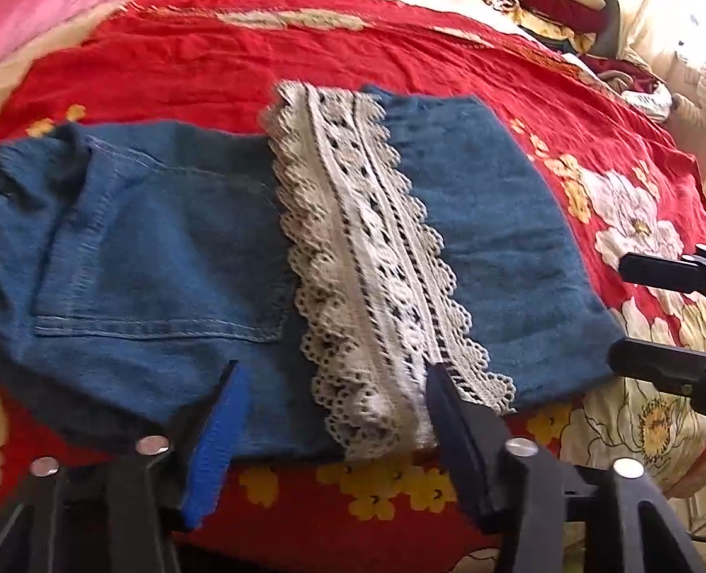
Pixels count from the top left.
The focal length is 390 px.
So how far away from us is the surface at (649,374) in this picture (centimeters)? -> 12 cm or so.
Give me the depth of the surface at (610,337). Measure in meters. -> That's 0.18 m.
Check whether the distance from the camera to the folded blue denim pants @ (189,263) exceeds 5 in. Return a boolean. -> True
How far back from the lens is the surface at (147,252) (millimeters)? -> I'd say 151 mm.
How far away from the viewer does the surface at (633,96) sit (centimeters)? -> About 110 cm from the camera.
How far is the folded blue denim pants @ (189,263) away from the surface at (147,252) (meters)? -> Looks like 0.02 m.
